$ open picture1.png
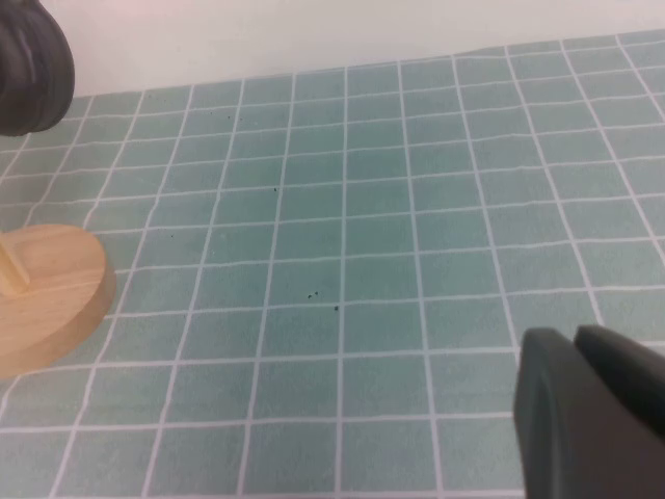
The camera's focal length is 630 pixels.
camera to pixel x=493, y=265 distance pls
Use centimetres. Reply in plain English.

In camera coordinates, pixel x=493, y=265 has a depth of 39.3 centimetres.

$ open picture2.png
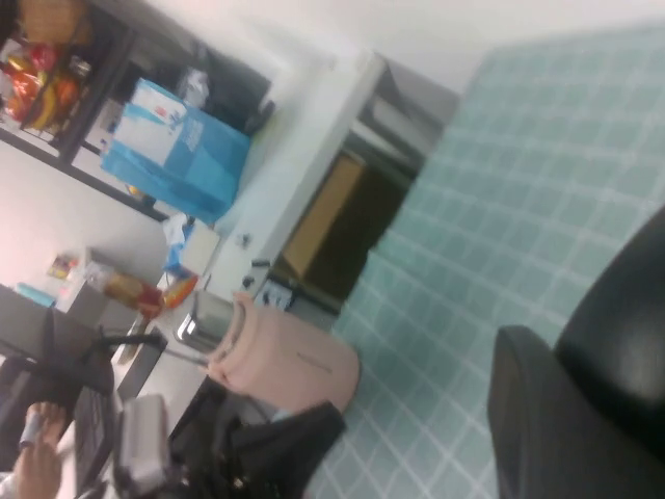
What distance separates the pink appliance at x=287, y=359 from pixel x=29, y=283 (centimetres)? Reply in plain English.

The estimated distance from pixel x=29, y=283 to the pink appliance at x=287, y=359 is 365.7 centimetres.

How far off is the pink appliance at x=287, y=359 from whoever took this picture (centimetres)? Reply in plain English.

From the viewpoint of this photo, the pink appliance at x=287, y=359 is 75.1 centimetres away.

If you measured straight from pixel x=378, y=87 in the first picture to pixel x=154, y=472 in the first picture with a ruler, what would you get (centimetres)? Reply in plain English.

Measured point to point, pixel x=378, y=87 in the first picture and pixel x=154, y=472 in the first picture are 38.3 centimetres apart.

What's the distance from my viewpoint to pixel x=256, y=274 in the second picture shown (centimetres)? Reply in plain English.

The depth of pixel x=256, y=274 in the second picture shown is 126.0 centimetres.

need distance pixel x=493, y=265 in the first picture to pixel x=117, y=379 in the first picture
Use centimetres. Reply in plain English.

From pixel x=493, y=265 in the first picture to pixel x=117, y=379 in the first picture it is 23.6 centimetres.

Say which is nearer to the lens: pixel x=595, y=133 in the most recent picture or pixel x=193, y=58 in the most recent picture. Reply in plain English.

Checking pixel x=595, y=133 in the most recent picture against pixel x=193, y=58 in the most recent picture, the one with less depth is pixel x=595, y=133 in the most recent picture.

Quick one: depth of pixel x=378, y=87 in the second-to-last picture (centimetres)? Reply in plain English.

The distance between the lens and pixel x=378, y=87 in the second-to-last picture is 56.5 centimetres.

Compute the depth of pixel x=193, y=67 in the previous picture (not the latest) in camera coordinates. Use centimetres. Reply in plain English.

Pixel x=193, y=67 in the previous picture (not the latest) has a depth from the camera of 60.9 centimetres.

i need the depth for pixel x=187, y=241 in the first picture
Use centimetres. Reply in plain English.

The depth of pixel x=187, y=241 in the first picture is 44.4 centimetres.

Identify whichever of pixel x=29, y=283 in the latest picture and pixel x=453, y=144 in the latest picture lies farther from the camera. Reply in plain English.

Of the pair pixel x=29, y=283 in the latest picture and pixel x=453, y=144 in the latest picture, the one farther out is pixel x=29, y=283 in the latest picture.

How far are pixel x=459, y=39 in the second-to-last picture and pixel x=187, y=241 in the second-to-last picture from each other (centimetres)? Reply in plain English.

From pixel x=459, y=39 in the second-to-last picture to pixel x=187, y=241 in the second-to-last picture it is 32.6 centimetres.

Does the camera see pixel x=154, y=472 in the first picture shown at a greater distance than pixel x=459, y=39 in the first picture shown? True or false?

False.

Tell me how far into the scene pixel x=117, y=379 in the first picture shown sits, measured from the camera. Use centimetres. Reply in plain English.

Pixel x=117, y=379 in the first picture shown lies at roughly 36.6 centimetres from the camera.

